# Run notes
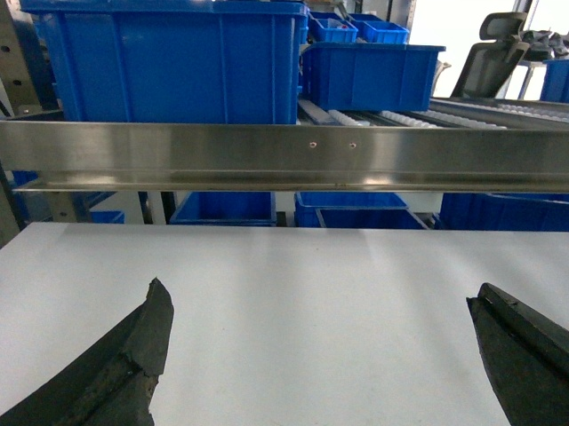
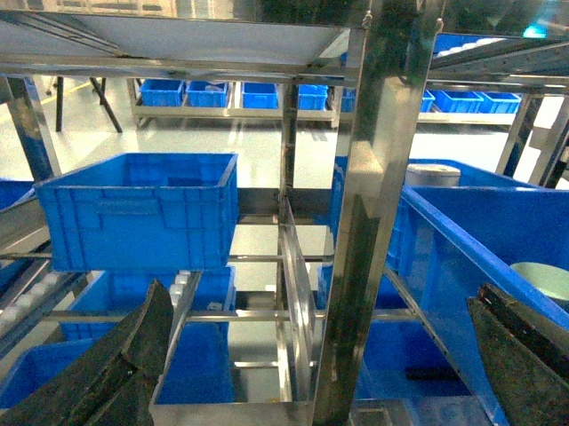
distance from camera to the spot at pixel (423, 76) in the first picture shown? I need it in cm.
It's roughly 97.5 cm from the lens.
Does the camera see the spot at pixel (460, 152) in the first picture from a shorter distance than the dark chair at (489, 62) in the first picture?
yes
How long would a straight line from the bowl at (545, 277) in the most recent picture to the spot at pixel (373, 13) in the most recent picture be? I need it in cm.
Best guess: 64.7 cm.
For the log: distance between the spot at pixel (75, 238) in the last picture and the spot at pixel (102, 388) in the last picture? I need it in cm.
Around 65.2 cm, point to point.
